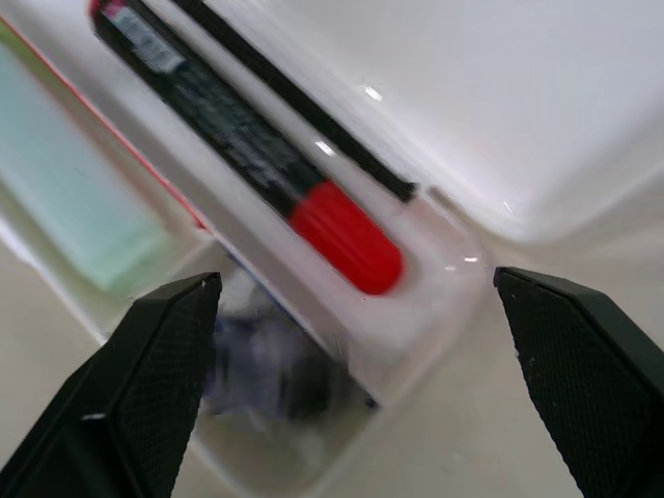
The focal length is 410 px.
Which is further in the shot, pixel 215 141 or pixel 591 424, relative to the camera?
pixel 215 141

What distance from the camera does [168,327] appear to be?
0.071 metres

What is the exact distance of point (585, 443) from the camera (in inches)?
2.67

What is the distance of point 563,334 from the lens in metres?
0.074

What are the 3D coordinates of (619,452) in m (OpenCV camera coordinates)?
(0.044, 0.031, 0.061)

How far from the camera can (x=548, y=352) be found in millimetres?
79

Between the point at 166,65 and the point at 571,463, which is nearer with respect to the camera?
the point at 571,463

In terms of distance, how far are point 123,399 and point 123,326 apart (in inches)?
0.63

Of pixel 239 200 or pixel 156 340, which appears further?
pixel 239 200

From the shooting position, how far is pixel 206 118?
0.128 metres

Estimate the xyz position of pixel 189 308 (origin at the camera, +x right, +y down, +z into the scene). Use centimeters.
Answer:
(-2.7, 1.2, 8.1)

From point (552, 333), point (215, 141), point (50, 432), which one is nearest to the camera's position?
point (50, 432)

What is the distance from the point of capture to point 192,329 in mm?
82

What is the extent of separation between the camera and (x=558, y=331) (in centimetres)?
7.5

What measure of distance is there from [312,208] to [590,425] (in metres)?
0.085

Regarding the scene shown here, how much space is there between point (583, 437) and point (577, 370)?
0.036 ft

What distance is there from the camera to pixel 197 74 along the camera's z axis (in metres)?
0.130

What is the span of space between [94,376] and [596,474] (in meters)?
0.080

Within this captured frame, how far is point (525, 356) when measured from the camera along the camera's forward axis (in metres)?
0.088

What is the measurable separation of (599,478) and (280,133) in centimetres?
11.4

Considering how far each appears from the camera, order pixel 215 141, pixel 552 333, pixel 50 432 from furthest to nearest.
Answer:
pixel 215 141
pixel 552 333
pixel 50 432

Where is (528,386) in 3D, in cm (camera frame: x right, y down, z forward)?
(4.3, 2.9, 8.7)

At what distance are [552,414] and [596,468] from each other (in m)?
0.013
